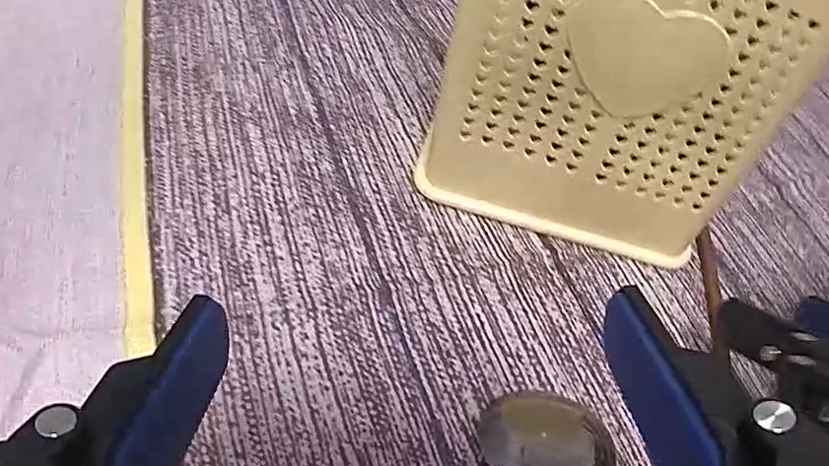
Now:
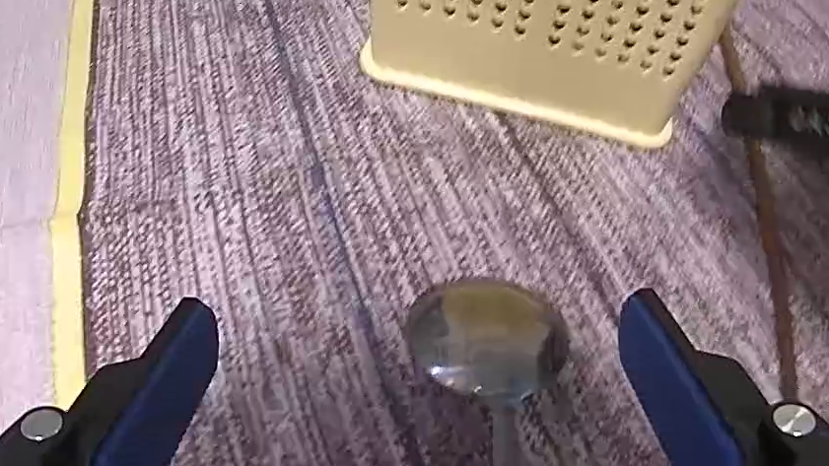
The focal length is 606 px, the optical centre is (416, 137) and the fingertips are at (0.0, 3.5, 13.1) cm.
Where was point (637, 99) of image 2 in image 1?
[665, 226]
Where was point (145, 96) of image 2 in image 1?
[207, 200]
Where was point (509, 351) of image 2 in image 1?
[559, 454]
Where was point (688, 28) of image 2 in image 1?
[720, 171]
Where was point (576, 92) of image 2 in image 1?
[612, 219]
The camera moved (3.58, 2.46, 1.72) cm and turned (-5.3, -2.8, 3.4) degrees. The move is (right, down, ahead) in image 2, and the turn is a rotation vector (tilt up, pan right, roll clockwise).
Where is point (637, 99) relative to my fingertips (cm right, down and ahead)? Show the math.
In image 1: (665, 226)
Lens distortion: too large to triangulate
Depth by eye ~ 22.4 cm
Right of the camera ~ 8.6 cm
Down from the camera ~ -1.5 cm
Offset = (right, down, depth) - fingertips = (8.6, -1.5, 22.4) - (0.0, 3.5, 13.1) = (8.6, -5.0, 9.3) cm
Between the fingers? no
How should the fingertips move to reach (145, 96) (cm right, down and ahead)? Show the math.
In image 1: (207, 200)
Lens distortion: too large to triangulate
Depth by eye ~ 22.3 cm
Right of the camera ~ -10.8 cm
Down from the camera ~ -1.6 cm
Offset = (right, down, depth) - fingertips = (-10.8, -1.6, 22.3) - (0.0, 3.5, 13.1) = (-10.8, -5.1, 9.2) cm
Between the fingers? no
